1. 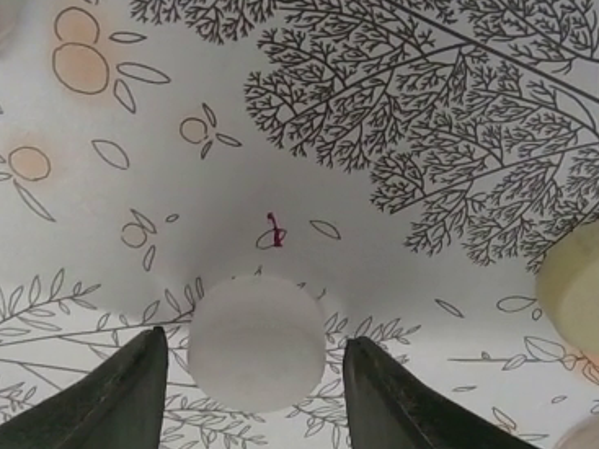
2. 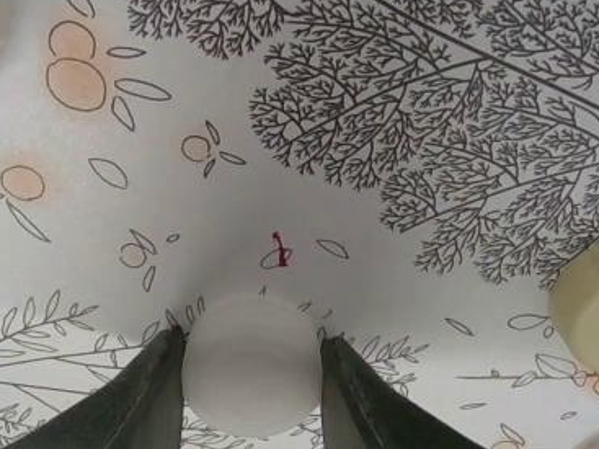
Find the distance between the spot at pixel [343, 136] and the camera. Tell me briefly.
Estimated at 12.3 cm.

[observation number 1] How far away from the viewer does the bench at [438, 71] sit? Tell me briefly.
Roughly 12.5 cm.

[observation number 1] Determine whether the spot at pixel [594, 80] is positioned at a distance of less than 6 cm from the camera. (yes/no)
No

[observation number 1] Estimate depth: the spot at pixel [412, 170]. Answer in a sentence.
I'd estimate 13.5 cm.

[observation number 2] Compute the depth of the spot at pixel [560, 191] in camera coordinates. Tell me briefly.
About 13.1 cm from the camera.

